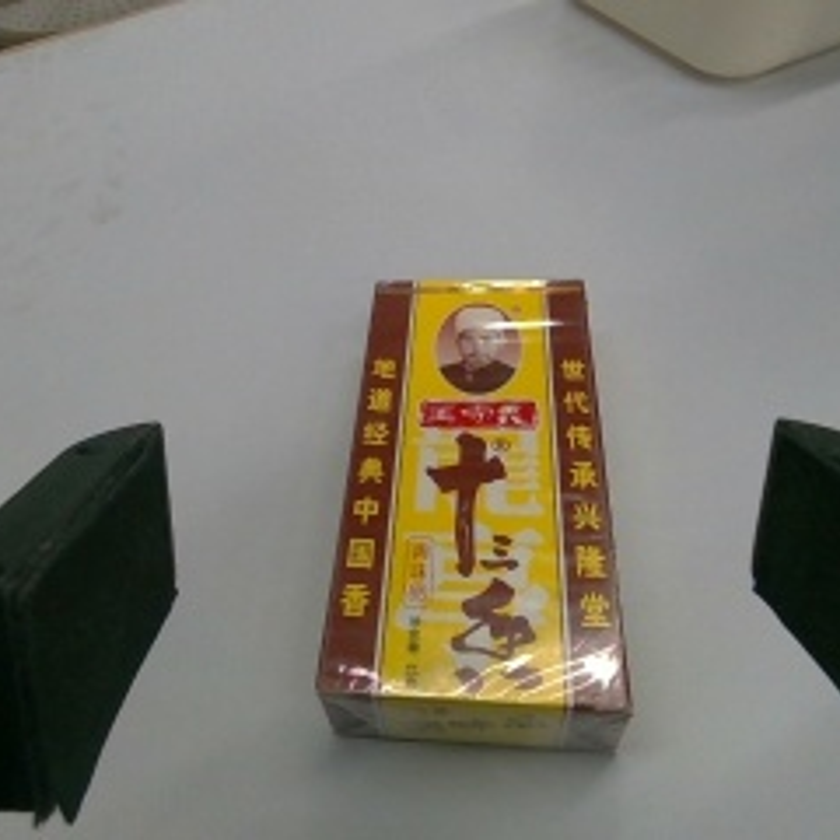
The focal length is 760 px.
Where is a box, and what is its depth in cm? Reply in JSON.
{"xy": [470, 649], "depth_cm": 14.7}
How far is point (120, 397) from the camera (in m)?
0.23
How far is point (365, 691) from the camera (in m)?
0.14
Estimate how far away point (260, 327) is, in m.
0.25
